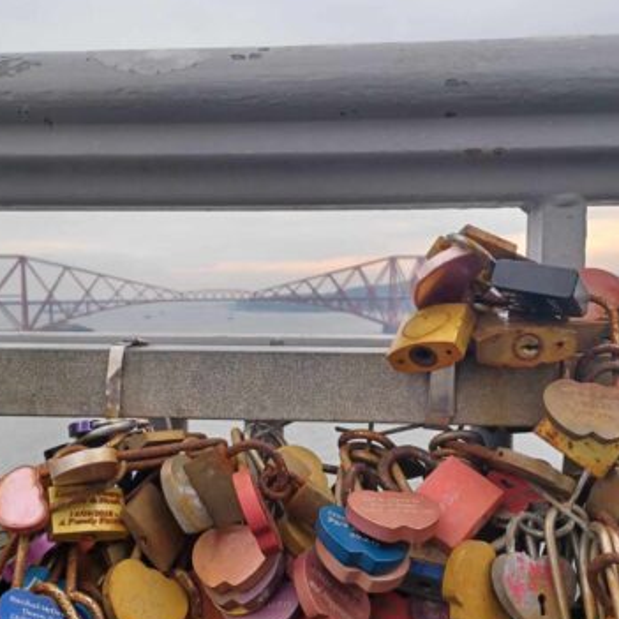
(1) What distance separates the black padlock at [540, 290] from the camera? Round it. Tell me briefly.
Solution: Roughly 0.39 m from the viewpoint.
